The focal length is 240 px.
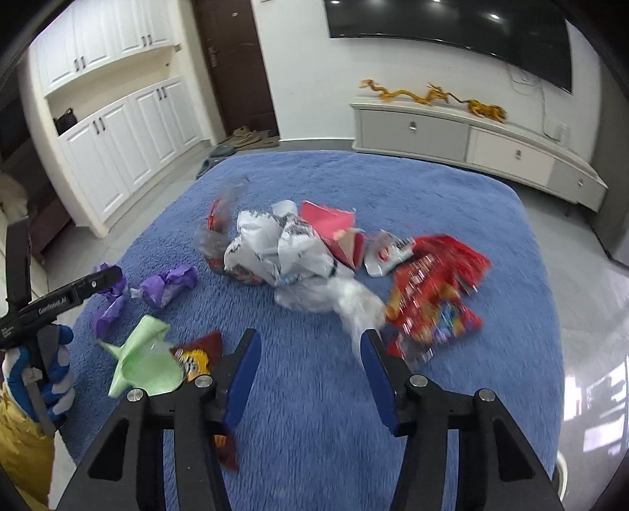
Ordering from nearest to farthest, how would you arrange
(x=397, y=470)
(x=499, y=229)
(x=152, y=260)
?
1. (x=397, y=470)
2. (x=499, y=229)
3. (x=152, y=260)

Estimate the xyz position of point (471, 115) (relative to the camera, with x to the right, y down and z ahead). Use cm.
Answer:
(86.7, -85.4, 86.6)

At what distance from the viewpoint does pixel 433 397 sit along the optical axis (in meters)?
0.065

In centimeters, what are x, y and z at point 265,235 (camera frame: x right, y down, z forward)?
(-3.2, -2.7, 16.6)

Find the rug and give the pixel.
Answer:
[315, 412]

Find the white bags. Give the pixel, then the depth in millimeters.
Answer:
[282,251], 162 millimeters

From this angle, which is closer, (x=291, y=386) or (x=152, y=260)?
(x=291, y=386)

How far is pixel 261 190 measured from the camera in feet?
1.088

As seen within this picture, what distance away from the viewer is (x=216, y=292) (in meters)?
0.218

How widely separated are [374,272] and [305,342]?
0.268 feet

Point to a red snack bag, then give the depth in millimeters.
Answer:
[436, 298], 146 millimeters

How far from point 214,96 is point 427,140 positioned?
2.137m

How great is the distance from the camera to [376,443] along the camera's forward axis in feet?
0.395

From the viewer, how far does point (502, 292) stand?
0.556 feet

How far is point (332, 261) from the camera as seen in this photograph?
176 millimetres

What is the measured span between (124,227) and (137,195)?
368 mm

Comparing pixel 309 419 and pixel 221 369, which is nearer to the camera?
pixel 221 369

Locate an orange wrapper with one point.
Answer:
(196, 354)

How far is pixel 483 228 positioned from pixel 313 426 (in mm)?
262

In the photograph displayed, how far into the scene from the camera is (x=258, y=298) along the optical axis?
0.677 feet

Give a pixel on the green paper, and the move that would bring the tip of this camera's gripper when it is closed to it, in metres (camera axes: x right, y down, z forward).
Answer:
[144, 362], offset (-0.127, 0.030, 0.013)

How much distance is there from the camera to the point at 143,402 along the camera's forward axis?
60 millimetres
